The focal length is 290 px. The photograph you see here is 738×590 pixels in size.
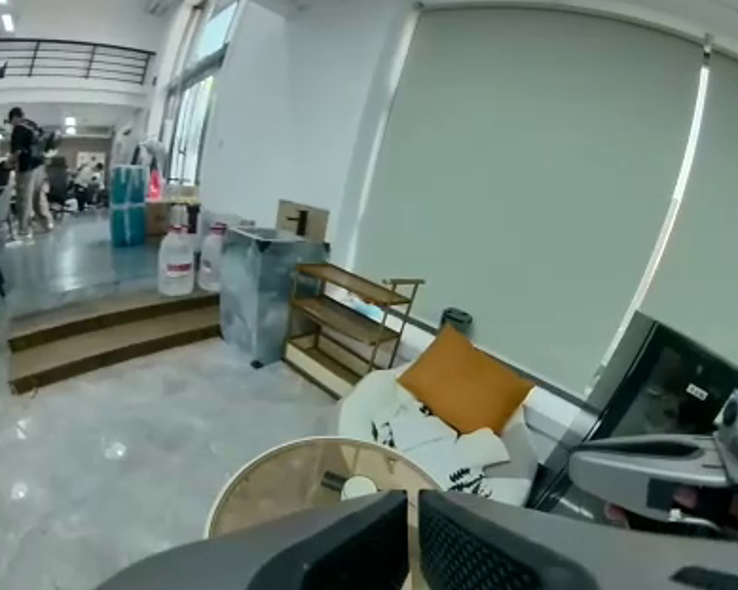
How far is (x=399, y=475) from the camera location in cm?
72.8

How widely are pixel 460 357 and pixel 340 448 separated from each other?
2.503 ft

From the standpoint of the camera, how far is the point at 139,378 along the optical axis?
139.5 centimetres

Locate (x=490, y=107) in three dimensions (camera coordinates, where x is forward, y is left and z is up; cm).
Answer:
(142.5, -63.5, 107.7)

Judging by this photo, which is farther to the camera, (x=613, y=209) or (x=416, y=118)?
(x=416, y=118)

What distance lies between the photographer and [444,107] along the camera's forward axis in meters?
1.587

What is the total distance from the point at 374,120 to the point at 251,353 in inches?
66.28

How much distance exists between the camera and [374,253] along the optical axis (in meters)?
1.991

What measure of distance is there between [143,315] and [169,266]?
409 millimetres

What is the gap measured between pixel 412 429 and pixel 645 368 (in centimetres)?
93.2

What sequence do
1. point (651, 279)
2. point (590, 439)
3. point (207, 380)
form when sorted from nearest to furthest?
point (590, 439) → point (651, 279) → point (207, 380)

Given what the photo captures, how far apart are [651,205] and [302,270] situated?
6.057 ft

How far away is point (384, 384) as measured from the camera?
1.328 meters

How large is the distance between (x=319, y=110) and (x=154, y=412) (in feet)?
6.906

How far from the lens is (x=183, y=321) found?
1920 millimetres

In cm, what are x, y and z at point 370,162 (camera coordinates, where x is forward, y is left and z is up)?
(191.0, 0.0, 89.6)

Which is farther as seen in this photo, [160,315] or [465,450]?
[160,315]

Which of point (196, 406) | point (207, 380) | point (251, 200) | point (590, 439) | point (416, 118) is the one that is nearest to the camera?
point (590, 439)

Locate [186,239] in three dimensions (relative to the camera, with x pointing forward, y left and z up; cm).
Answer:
(207.1, 138.3, 45.5)

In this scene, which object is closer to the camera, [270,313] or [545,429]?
[545,429]

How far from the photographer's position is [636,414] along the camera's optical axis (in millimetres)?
515

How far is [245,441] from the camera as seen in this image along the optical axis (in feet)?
3.873

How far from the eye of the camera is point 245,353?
1.795 metres
